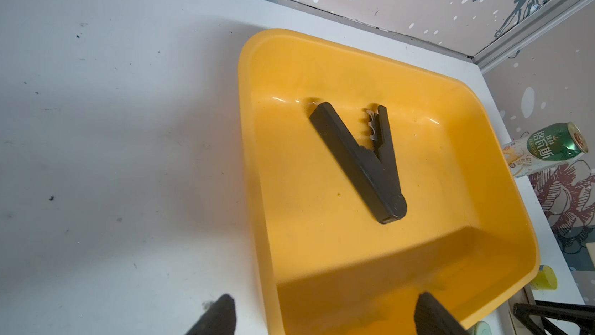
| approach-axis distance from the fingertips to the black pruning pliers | 163 mm |
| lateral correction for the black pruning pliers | Right |
